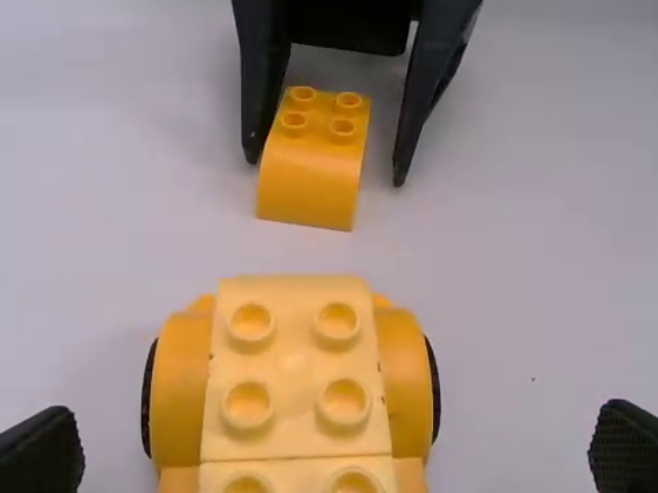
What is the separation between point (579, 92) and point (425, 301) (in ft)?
0.502

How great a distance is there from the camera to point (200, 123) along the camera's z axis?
210 mm

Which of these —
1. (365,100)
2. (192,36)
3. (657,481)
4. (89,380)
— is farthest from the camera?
(192,36)

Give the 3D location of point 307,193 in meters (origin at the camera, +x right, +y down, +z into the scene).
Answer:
(-0.007, -0.017, 0.171)

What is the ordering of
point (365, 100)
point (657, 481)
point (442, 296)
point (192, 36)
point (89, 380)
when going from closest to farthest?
point (657, 481)
point (89, 380)
point (442, 296)
point (365, 100)
point (192, 36)

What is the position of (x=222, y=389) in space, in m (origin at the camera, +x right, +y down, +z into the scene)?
(-0.018, 0.025, 0.093)

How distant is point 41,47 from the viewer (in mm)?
239

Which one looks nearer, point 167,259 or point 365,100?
point 167,259

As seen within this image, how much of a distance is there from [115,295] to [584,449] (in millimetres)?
132

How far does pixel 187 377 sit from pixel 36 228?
0.321ft

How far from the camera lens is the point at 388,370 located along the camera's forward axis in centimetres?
10.5

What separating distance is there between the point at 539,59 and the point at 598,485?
227 millimetres

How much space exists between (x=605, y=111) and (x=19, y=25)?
0.274 m

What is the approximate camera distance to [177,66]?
23.7cm

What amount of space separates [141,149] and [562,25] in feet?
0.787

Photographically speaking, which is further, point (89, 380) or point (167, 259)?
point (167, 259)

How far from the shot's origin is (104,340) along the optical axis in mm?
144

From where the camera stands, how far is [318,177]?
0.555 feet

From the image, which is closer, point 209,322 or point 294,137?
point 209,322

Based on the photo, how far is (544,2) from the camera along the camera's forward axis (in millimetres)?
315

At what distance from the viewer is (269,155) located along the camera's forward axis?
16.9 cm

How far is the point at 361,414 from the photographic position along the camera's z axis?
0.090m

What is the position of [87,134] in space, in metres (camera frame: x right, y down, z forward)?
(-0.091, -0.042, 0.200)
